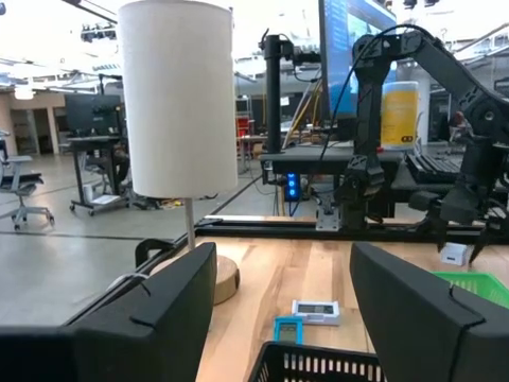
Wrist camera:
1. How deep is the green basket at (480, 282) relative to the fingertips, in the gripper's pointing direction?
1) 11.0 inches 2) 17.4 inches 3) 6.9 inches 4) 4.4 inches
1
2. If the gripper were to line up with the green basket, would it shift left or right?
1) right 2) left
1
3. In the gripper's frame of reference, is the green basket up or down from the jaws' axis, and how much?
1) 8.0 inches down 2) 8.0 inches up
1
